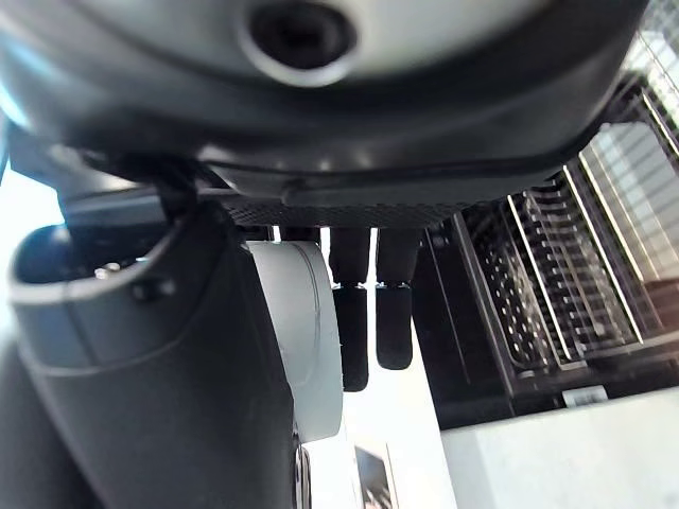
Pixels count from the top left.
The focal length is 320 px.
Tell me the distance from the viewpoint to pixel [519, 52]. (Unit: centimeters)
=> 4.2 centimeters.
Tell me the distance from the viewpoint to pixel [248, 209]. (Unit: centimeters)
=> 7.3 centimeters.
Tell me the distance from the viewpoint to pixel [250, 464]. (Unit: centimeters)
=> 6.2 centimeters.
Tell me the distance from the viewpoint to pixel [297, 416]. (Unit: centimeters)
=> 10.1 centimeters.
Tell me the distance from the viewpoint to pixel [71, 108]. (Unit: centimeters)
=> 4.3 centimeters.
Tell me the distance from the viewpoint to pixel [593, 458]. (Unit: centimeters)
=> 33.0 centimeters.
